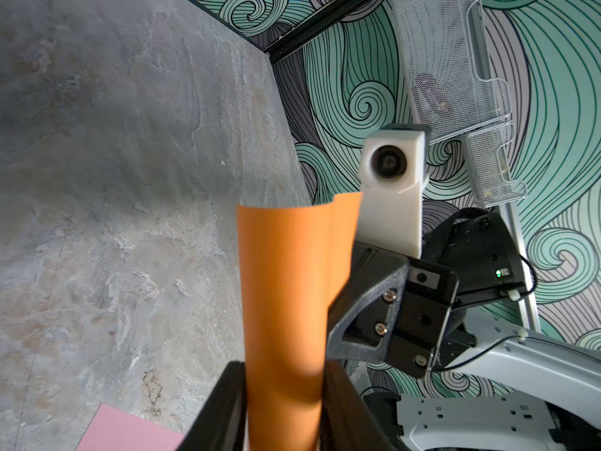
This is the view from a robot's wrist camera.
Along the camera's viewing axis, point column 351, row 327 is 6.3 inches out.
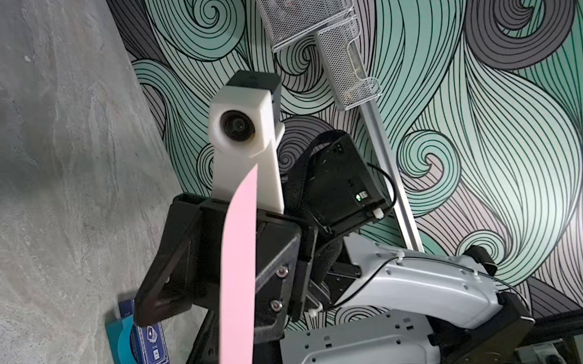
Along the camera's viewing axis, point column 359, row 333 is 20.1 inches out.
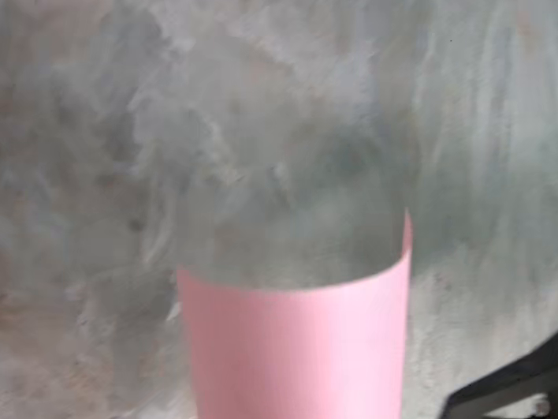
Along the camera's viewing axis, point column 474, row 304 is 14.4 inches out.
